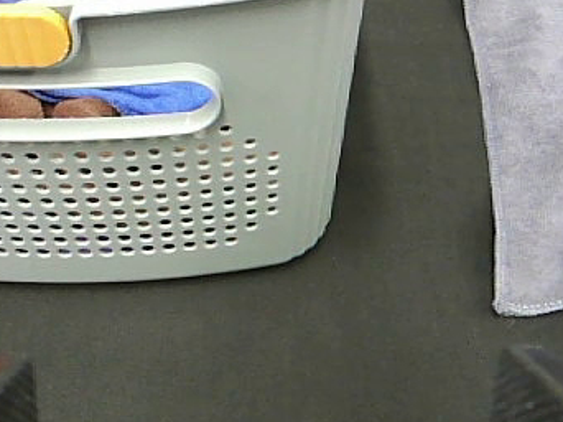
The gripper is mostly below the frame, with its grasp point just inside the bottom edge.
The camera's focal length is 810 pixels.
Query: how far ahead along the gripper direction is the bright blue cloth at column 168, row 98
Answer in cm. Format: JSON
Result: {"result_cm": 31.7}
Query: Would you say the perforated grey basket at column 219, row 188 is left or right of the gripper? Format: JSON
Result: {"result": "left"}
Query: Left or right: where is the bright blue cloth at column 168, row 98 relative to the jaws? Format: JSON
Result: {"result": "left"}
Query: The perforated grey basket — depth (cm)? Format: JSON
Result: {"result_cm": 36.5}
